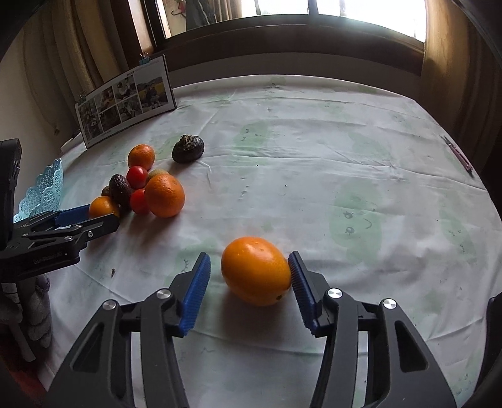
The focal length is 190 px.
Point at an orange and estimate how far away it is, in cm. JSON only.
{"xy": [255, 269], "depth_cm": 9.5}
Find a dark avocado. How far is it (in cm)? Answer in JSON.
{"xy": [189, 147], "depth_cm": 20.8}
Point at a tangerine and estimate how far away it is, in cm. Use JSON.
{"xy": [141, 155], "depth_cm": 21.0}
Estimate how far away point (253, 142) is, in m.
0.227
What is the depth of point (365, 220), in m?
0.136
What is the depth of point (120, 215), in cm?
18.3
